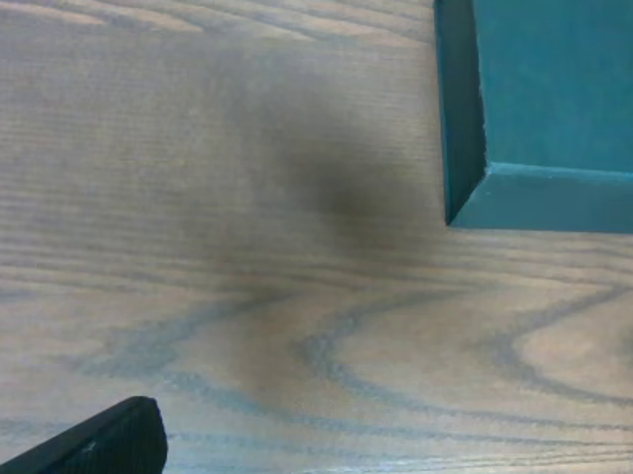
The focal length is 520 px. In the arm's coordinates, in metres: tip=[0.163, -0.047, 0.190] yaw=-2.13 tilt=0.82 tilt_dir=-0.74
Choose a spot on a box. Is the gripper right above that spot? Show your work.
Box: pixel (624, 129)
Going straight down, the gripper lands at: (324, 427)
Offset right in the picture ≈ 0.149 m
Offset up in the picture ≈ 0.154 m
Picture right, in the arm's axes = (cos(yaw), sin(yaw)) = (cos(-2.13), sin(-2.13)) = (-0.531, -0.848)
Picture up, in the arm's axes = (-sin(yaw), cos(yaw)) = (0.848, -0.531)
Move = offset right × picture right + offset up × picture up = 0.149 × (-0.531, -0.848) + 0.154 × (0.848, -0.531) = (0.051, -0.208) m
Goal = tip + move = (0.163, -0.047) + (0.051, -0.208) = (0.214, -0.255) m
Length of the move = √(0.051² + (-0.208)²) = 0.214 m
Lined up (within 0.02 m)? 0.214 ≥ 0.02, so no
